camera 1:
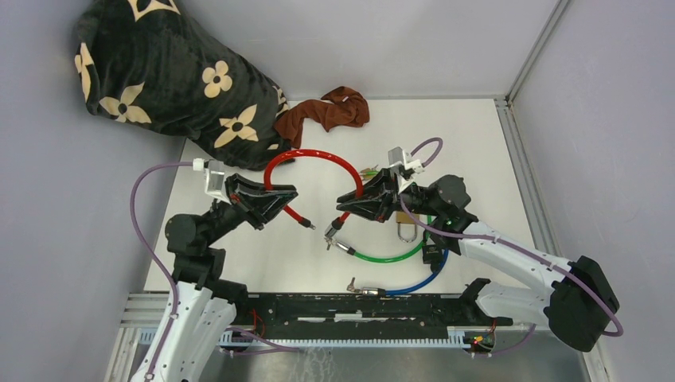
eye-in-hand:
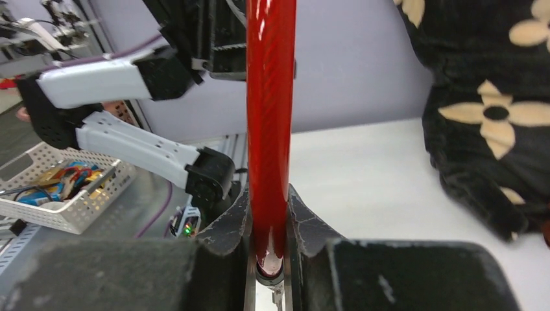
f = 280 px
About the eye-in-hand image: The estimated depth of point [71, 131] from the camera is 44.6 cm.
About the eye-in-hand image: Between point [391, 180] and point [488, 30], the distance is 30.7 cm.
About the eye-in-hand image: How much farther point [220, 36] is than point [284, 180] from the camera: 15.0 cm.
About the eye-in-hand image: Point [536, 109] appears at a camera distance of 43.7 cm.
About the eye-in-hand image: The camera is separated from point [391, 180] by 57.8 cm.
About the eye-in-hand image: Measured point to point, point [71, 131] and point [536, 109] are 73.8 cm apart.
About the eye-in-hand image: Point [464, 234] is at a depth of 45.6 cm.
